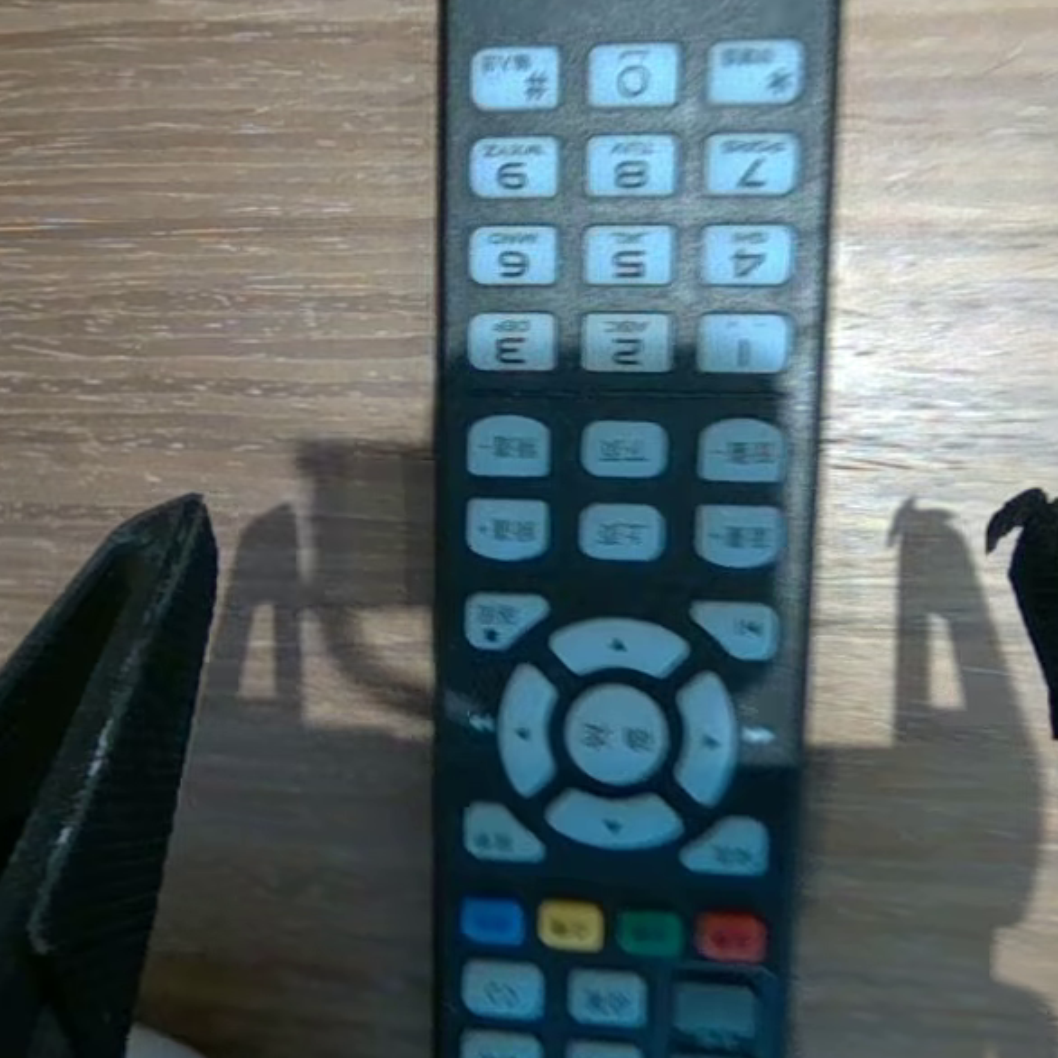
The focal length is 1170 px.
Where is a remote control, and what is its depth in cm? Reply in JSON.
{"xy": [638, 255], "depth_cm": 14.4}
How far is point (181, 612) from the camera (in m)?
0.10
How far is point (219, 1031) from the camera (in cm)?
18.3
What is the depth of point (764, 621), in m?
0.15
